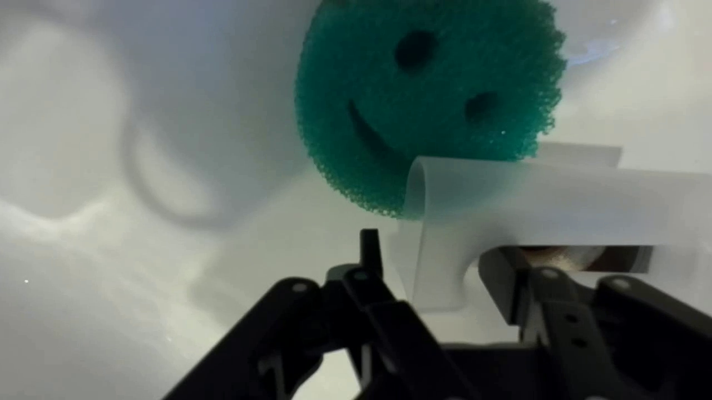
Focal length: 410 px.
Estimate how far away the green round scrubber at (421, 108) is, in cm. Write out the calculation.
Physical size: about 9.4 cm
Edges: (296, 108), (553, 108)
Apparent size = 553 - 296 = 257 px
Distance = focal length * physical size / apparent size = 410 * 9.4 / 257 = 15.0 cm
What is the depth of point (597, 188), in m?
0.153
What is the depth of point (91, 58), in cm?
16.0
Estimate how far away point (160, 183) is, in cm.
18.8
